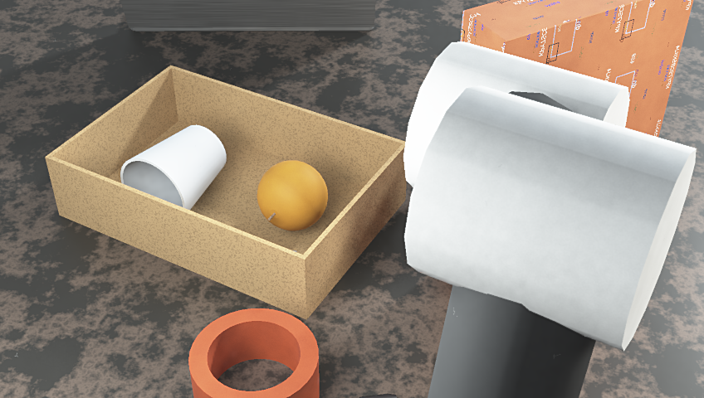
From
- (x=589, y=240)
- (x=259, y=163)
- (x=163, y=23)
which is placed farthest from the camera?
(x=163, y=23)

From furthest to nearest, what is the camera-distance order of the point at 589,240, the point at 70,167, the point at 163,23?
the point at 163,23 → the point at 70,167 → the point at 589,240

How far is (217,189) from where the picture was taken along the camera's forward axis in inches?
40.08

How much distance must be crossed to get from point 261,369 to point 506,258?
481 mm

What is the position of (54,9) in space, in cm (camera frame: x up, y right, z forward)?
(26.5, -41.5, 133.3)

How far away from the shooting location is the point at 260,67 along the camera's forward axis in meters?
1.217

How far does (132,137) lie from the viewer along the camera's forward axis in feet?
3.441

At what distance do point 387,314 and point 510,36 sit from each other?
29.3cm

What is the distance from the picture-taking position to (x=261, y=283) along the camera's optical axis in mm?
878

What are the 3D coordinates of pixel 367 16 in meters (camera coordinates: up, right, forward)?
(0.242, 0.020, 1.263)

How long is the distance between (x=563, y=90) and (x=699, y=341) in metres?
0.453

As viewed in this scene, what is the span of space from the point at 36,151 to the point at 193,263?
282mm

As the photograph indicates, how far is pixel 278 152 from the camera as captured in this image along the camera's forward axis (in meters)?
1.062

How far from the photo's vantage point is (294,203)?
3.021ft

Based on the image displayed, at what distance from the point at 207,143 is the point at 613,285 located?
0.662 meters

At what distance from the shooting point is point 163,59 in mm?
1231

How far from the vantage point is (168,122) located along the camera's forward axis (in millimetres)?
1100

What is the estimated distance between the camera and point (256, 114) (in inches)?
41.11

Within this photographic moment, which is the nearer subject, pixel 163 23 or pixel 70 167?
pixel 70 167

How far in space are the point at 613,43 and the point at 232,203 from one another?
0.424 metres

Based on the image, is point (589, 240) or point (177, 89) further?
point (177, 89)

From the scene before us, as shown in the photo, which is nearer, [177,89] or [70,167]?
[70,167]

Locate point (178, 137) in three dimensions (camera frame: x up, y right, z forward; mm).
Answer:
(63, -175, 968)
